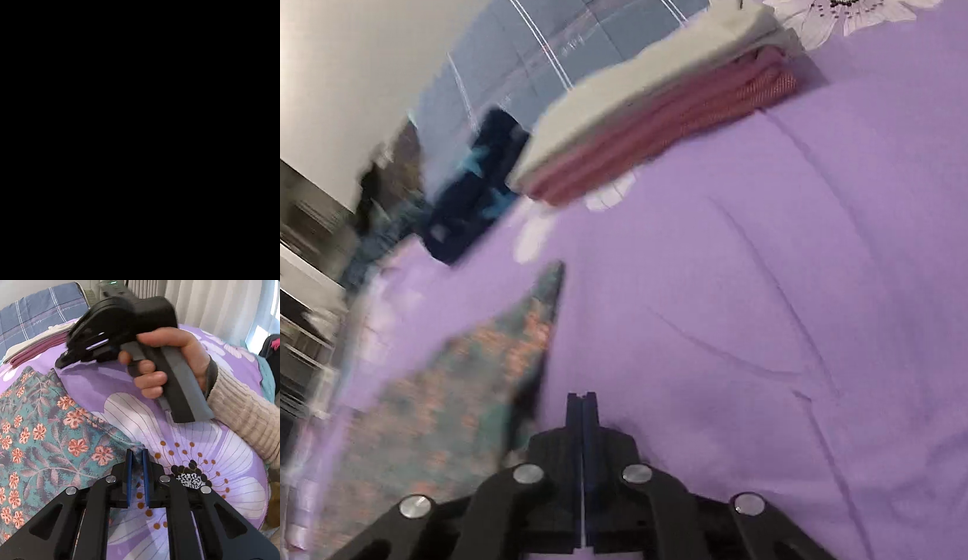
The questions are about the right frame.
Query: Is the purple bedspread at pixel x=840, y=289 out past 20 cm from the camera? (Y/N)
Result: N
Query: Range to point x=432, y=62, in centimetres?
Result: 103.0 cm
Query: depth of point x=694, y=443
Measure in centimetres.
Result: 8.7 cm
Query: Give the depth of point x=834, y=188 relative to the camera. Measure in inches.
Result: 4.0 in
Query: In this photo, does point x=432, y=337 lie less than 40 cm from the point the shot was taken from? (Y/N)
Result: Y
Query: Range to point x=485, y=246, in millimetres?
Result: 358 mm
